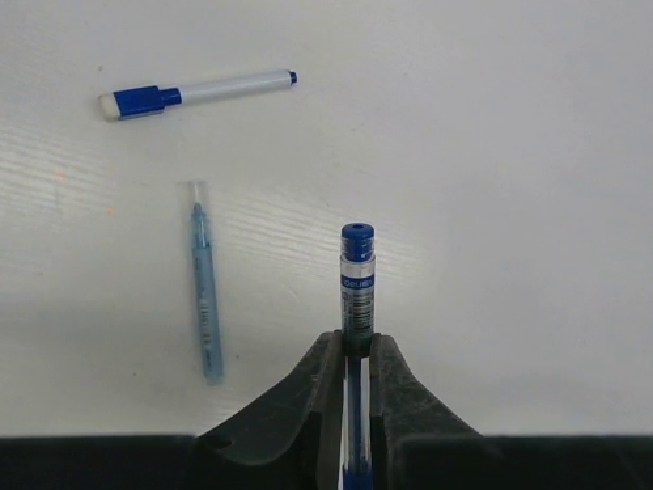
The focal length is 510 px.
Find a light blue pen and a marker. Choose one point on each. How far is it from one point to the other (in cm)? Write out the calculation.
Light blue pen: at (206, 288), depth: about 29.9 cm
Marker: at (237, 88), depth: about 29.8 cm
Difference across the image: about 11.9 cm
Depth difference = 29.9 - 29.8 = 0.1 cm
Total distance = sqrt(difference across the image^2 + depth difference^2) = sqrt(11.9^2 + 0.1^2) = 11.9 cm
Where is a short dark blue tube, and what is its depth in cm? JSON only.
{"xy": [357, 239], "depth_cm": 12.8}
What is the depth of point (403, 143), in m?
0.36
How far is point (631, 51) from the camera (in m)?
0.46
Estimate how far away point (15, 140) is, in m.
0.25
